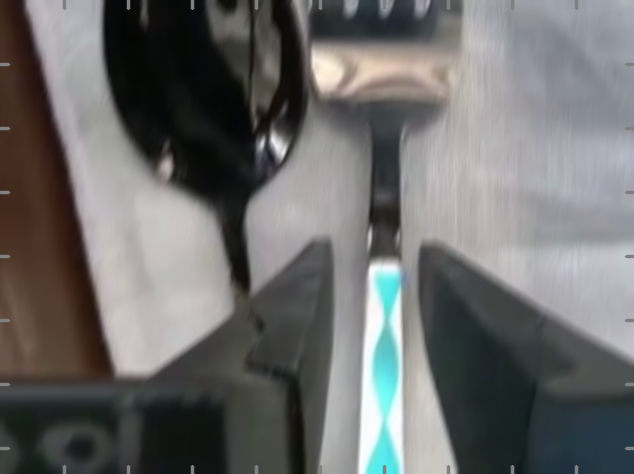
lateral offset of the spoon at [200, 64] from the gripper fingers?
Left 0.033 m.
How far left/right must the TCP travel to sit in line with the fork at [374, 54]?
Left 0.003 m.
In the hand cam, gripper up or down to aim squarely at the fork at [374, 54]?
Up.
